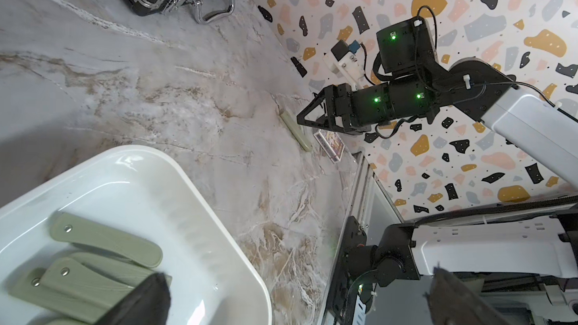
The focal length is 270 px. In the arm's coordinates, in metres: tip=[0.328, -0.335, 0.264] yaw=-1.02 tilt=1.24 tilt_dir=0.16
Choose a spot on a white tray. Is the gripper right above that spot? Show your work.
White tray: at (132, 190)
Where the gripper would land: (96, 309)
Gap right in the image ≈ 0.000 m
Gap up in the image ≈ 0.102 m
Image right, in the arm's axes = (cos(yaw), sin(yaw)) = (cos(-1.02), sin(-1.02)) = (0.523, -0.852)
Image up, in the arm's axes = (-sin(yaw), cos(yaw)) = (0.852, 0.523)
Move = gap right × image right + gap up × image up = 0.000 × (0.523, -0.852) + 0.102 × (0.852, 0.523) = (0.087, 0.053) m
Goal = tip + move = (0.328, -0.335) + (0.087, 0.053) = (0.415, -0.282) m
Length of the move = √(0.087² + 0.053²) = 0.102 m
Lined up (within 0.02 m)? 0.102 ≥ 0.02, so no
